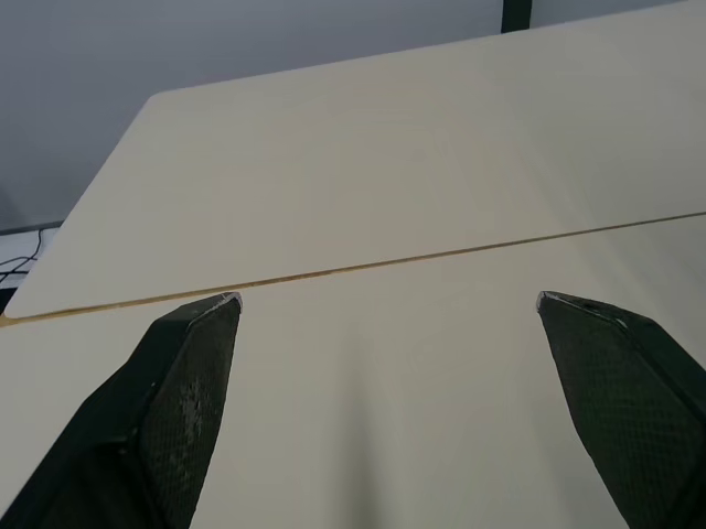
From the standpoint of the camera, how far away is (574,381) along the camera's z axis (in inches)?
3.40

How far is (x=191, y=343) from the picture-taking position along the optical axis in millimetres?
70

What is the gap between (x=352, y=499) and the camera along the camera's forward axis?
17.2 centimetres

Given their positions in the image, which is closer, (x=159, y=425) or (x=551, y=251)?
(x=159, y=425)

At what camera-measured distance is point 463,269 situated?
0.26 m

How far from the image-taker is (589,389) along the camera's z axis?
0.08 metres

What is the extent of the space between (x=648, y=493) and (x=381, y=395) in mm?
146

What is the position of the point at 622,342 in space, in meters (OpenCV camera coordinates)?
(0.044, 0.013, 0.071)

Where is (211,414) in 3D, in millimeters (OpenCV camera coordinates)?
(-26, 27, 78)

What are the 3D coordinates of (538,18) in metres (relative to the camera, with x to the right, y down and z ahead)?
(0.310, -0.418, 0.727)

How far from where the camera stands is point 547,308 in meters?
0.10

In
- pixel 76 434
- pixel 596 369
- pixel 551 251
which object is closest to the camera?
pixel 76 434

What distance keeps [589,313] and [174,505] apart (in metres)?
0.08

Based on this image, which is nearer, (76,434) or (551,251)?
(76,434)

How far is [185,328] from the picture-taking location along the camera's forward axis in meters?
0.07

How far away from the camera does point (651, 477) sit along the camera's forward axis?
64 millimetres

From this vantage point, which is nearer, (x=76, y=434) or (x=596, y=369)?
(x=76, y=434)

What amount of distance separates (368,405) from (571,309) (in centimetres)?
13.3

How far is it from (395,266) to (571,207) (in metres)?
0.12

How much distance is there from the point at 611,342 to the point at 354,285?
0.642 feet

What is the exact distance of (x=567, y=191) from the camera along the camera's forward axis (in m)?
0.30

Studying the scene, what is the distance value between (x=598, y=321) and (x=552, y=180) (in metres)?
0.27

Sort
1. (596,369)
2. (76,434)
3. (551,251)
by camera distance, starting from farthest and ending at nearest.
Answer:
(551,251) > (596,369) > (76,434)
